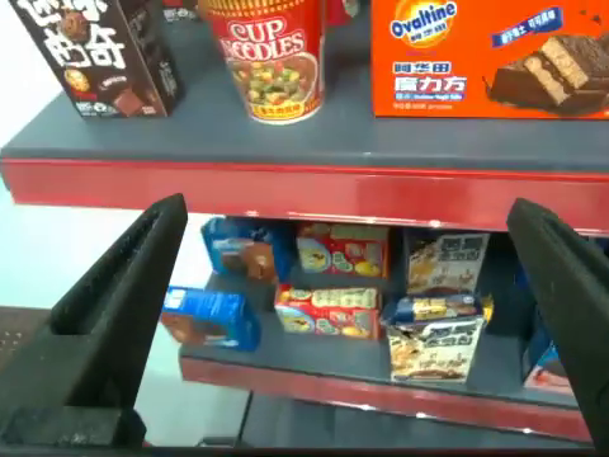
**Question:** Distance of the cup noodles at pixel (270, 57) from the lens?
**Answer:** 28.5 centimetres

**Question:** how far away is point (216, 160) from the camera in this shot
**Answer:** 32.1 centimetres

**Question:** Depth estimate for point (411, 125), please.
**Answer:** 30.7 centimetres

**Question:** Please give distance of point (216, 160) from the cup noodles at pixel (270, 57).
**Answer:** 8.5 centimetres

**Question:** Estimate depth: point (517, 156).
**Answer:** 27.1 centimetres

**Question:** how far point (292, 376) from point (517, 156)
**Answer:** 46.4 centimetres

